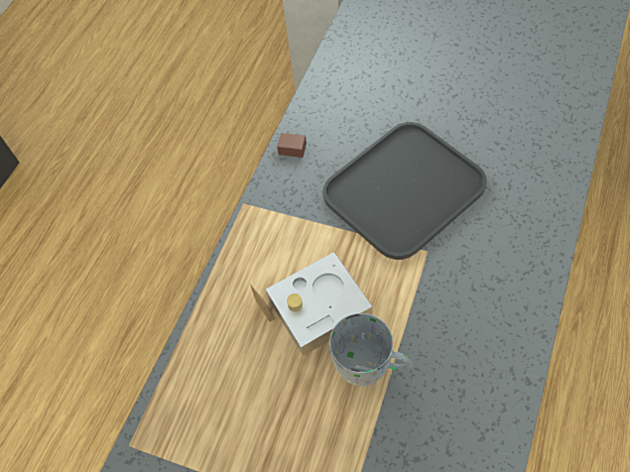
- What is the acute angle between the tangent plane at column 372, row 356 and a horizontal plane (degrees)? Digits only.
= 0
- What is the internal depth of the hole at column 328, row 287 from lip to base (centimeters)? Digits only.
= 0.7
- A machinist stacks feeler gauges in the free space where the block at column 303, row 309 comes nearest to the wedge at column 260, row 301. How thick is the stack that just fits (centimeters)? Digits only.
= 0.6
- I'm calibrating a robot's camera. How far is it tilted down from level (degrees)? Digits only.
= 59
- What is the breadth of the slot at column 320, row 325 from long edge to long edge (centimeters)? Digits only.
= 1.7
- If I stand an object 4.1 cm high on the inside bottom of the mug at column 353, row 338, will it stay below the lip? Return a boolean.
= true
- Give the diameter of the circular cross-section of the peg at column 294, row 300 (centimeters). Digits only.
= 2.5
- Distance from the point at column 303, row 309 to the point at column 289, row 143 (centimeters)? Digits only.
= 36.7
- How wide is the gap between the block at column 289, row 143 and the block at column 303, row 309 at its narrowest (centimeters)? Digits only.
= 24.7
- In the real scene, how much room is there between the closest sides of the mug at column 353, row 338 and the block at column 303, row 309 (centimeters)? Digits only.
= 1.3
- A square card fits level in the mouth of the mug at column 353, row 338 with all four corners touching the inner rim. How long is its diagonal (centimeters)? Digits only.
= 9.6
